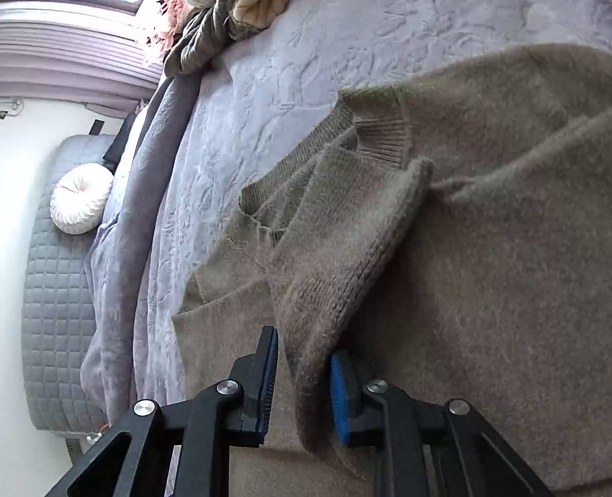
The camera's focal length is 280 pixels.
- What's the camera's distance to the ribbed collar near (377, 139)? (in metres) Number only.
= 0.133
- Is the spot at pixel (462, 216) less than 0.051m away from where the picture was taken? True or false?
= false
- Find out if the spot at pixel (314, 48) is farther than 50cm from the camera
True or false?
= false
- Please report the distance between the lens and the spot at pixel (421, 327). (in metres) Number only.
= 0.107
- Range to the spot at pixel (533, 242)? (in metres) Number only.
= 0.081
